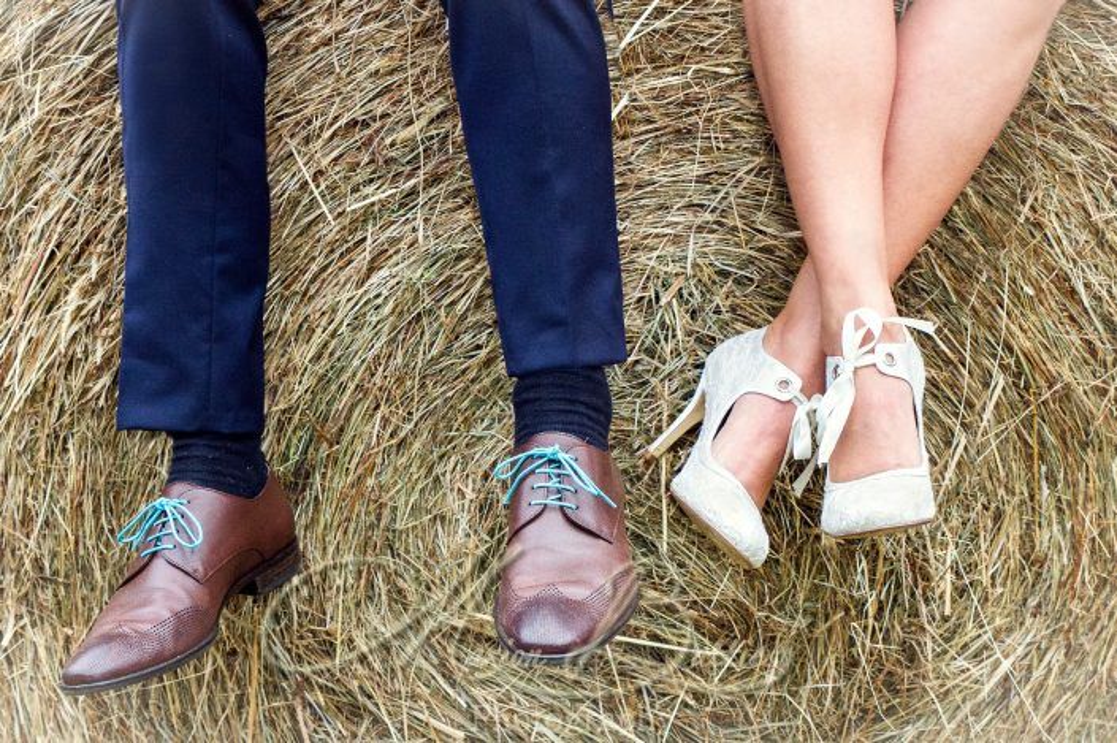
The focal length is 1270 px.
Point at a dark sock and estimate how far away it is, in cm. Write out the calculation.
Position in the image: (219, 461)
Edges: (171, 453), (266, 471)
Apparent size = √((266 − 171)² + (471 − 453)²) = 97 px
Physical size ≈ 7.7 cm
Depth = focal length × physical size / apparent size = 1270 × 7.7 / 97 = 100.8 cm
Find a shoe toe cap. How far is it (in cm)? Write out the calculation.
Position in the image: (561, 618)
Edges: (499, 628), (629, 604)
Apparent size = √((629 − 499)² + (628 − 604)²) = 132 px
Physical size ≈ 9.6 cm
Depth = focal length × physical size / apparent size = 1270 × 9.6 / 132 = 92.4 cm
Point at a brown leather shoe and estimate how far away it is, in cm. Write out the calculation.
Position in the image: (182, 580)
Edges: (65, 691), (281, 488)
Apparent size = √((281 − 65)² + (691 − 488)²) = 296 px
Physical size ≈ 22.7 cm
Depth = focal length × physical size / apparent size = 1270 × 22.7 / 296 = 97.4 cm
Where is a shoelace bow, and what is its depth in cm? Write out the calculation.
Position in the image: (846, 369)
Edges: (816, 458), (880, 316)
Apparent size = √((880 − 816)² + (458 − 316)²) = 156 px
Physical size ≈ 11.9 cm
Depth = focal length × physical size / apparent size = 1270 × 11.9 / 156 = 96.9 cm
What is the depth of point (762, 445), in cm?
103.8
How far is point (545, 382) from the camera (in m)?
0.983
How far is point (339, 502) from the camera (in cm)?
110.8
